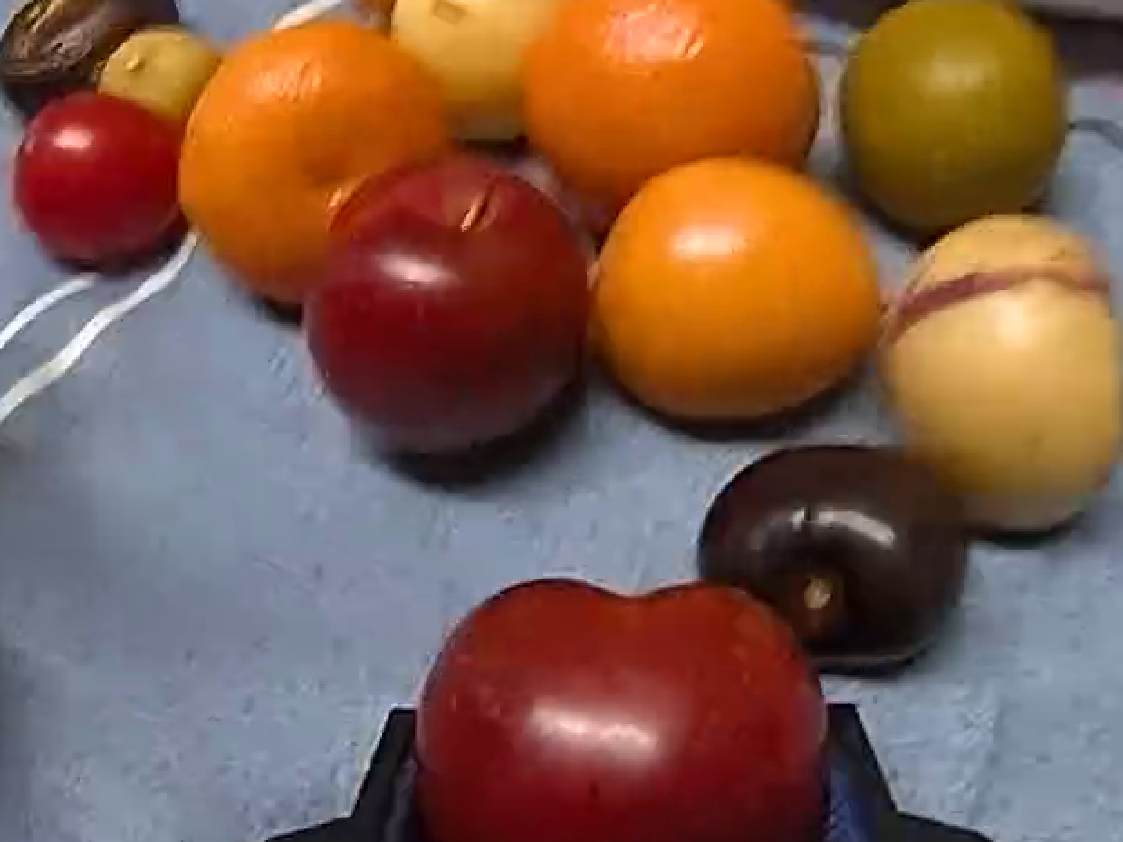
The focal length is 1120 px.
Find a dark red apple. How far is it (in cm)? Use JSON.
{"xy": [620, 766], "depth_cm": 9.4}
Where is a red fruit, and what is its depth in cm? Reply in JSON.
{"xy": [96, 178], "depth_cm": 17.1}
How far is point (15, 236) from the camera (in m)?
0.190
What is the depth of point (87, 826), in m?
0.125
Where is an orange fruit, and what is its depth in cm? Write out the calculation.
Location: (730, 276)
Edge pixels: (735, 158), (735, 421)
Apparent size = 421 - 158 = 263 px
True size ≈ 3.5 cm
Distance = focal length × true size / apparent size = 1120 × 3.5 / 263 = 14.9 cm
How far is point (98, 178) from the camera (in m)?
0.171
